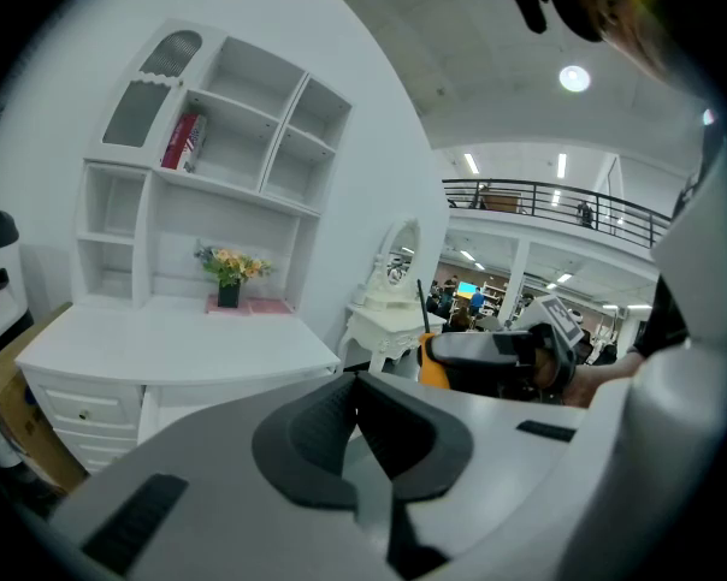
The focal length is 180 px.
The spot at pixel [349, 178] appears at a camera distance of 107.9 cm.
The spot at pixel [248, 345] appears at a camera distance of 53.2 cm.
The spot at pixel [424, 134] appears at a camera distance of 146.2 cm.
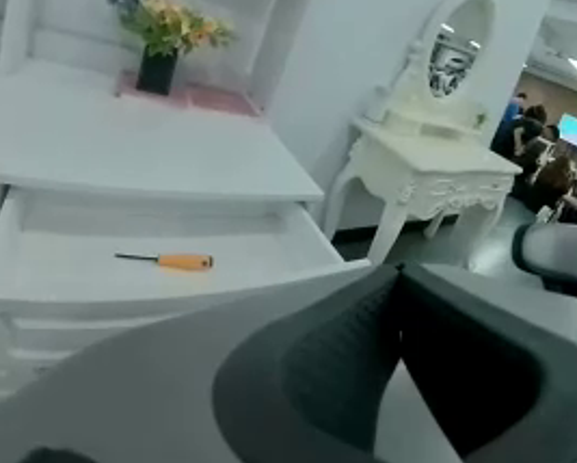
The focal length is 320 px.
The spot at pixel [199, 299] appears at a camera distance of 48.3 cm.
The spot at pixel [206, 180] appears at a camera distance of 65.5 cm.
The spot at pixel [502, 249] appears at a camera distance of 237.2 cm.
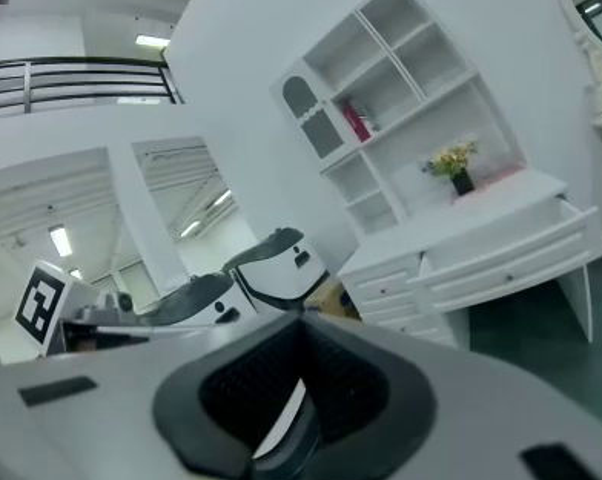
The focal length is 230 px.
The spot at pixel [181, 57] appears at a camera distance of 194.8 cm.
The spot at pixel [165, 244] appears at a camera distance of 170.4 cm.
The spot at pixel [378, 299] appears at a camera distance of 107.0 cm.
